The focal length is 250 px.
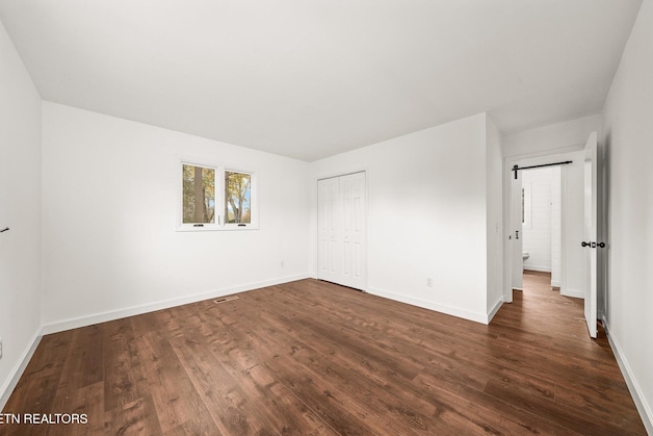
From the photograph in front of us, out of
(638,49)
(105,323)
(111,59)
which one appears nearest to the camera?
(638,49)

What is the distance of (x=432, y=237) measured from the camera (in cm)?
343

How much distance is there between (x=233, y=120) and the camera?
3.22 metres

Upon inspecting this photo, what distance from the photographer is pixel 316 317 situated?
3.10 metres

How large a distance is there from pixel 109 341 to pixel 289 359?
6.13 ft

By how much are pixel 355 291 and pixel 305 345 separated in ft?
6.51

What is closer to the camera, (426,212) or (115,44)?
(115,44)

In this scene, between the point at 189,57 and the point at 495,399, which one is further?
the point at 189,57

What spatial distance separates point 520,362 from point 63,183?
4875 mm

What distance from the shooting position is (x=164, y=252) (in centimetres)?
346

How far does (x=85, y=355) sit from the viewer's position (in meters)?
2.25

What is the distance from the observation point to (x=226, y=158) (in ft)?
13.5

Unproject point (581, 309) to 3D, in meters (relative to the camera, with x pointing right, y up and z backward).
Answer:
(3.43, -1.23, -3.36)

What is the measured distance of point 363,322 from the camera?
2.97 m

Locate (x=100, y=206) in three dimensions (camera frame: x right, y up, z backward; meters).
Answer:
(-2.70, 0.14, -2.99)

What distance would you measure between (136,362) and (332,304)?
2.25 metres

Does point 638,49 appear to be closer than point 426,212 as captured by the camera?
Yes

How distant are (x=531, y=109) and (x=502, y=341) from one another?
102 inches

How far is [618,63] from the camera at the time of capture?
2.09m

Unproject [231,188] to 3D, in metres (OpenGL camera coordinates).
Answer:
(-1.63, 0.50, -4.31)

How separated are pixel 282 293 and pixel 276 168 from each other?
2339mm

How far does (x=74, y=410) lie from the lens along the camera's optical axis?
1.60 meters

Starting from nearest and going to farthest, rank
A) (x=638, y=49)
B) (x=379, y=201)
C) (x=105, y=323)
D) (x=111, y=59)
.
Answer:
(x=638, y=49) < (x=111, y=59) < (x=105, y=323) < (x=379, y=201)
